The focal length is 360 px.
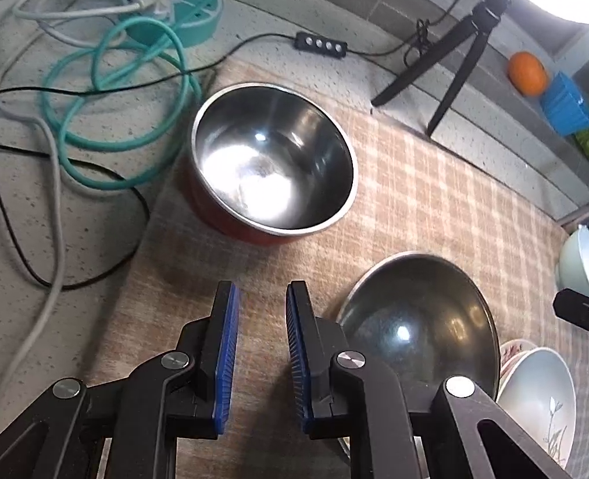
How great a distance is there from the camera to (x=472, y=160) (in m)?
0.463

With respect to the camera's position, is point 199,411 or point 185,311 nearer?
point 199,411

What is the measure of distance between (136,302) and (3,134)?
0.193 metres

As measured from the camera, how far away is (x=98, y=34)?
0.943 feet

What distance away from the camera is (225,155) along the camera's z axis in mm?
229

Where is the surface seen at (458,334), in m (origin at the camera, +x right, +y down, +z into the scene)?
(0.117, 0.070, 0.231)

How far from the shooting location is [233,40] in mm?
356

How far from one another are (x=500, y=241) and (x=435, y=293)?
207mm

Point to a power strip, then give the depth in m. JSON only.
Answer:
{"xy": [181, 4], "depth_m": 0.307}

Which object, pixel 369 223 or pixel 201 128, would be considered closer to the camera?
pixel 201 128

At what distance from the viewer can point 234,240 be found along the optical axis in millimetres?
242

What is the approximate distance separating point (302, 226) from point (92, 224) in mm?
153

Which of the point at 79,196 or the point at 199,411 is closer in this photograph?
the point at 199,411

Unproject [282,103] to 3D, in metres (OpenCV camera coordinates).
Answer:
(-0.008, -0.095, 0.240)

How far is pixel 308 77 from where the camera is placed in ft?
1.248

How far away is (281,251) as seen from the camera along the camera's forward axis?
25.5cm

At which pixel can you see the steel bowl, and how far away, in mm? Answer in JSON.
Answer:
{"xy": [420, 324], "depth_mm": 229}

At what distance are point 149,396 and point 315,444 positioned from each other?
19.3 cm

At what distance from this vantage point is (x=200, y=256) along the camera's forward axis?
0.229 metres
